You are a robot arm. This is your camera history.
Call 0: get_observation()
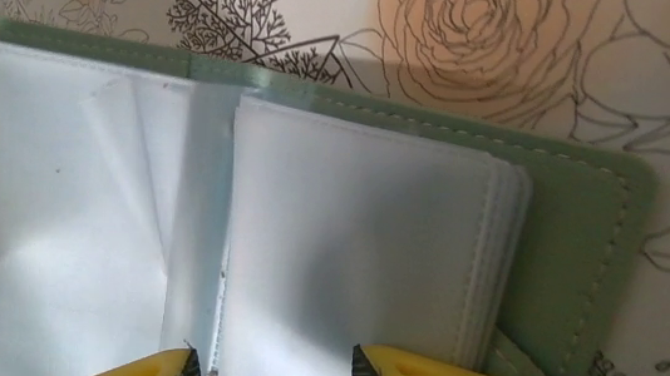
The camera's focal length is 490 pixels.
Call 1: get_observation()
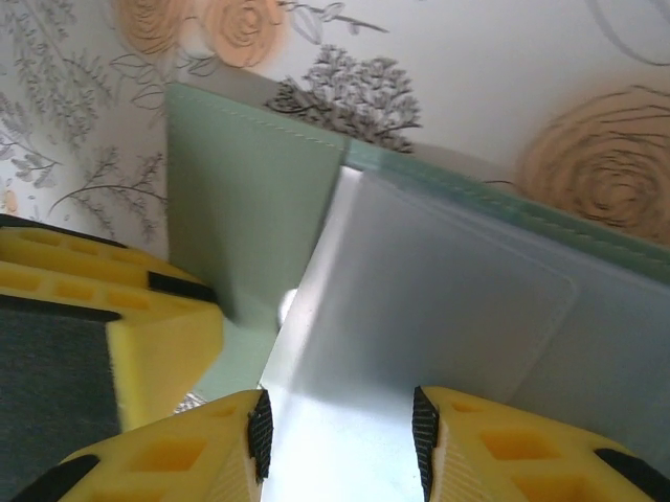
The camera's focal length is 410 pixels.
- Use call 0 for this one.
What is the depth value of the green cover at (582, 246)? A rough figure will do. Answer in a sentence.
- It's roughly 7 centimeters from the lens.
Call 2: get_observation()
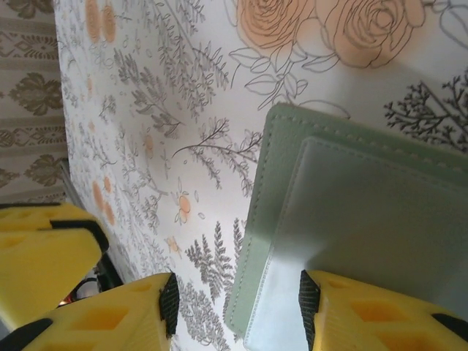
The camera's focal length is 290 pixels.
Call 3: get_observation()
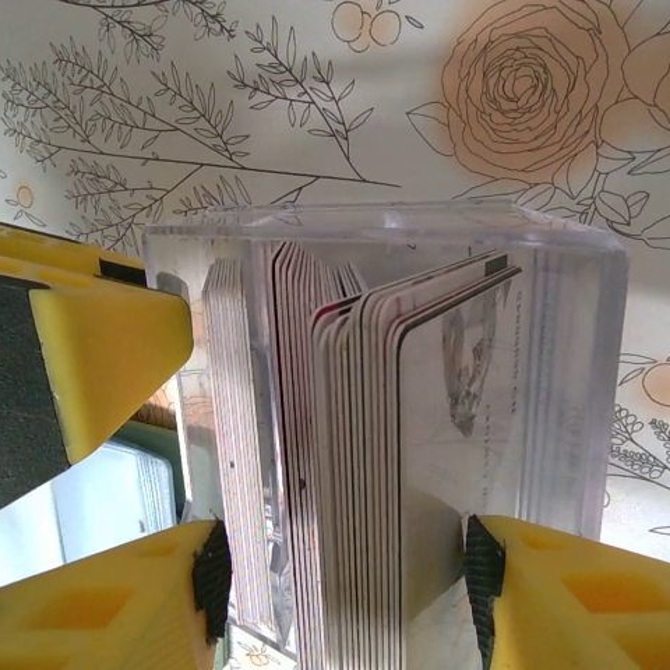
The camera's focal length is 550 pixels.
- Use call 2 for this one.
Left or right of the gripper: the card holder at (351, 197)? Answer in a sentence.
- I'm going with right.
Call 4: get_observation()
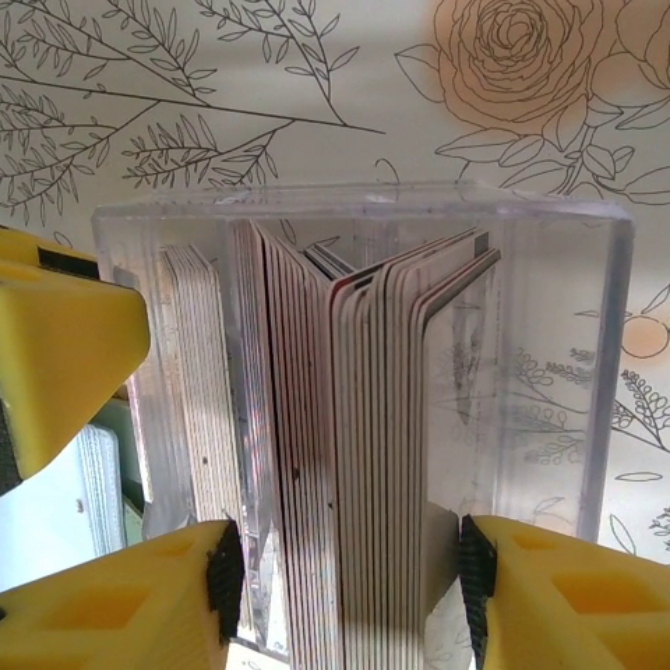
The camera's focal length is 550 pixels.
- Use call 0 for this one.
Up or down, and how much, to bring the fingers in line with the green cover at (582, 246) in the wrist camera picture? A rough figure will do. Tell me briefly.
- 3 centimeters up in the wrist view.
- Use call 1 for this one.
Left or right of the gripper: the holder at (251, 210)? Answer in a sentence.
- The answer is left.
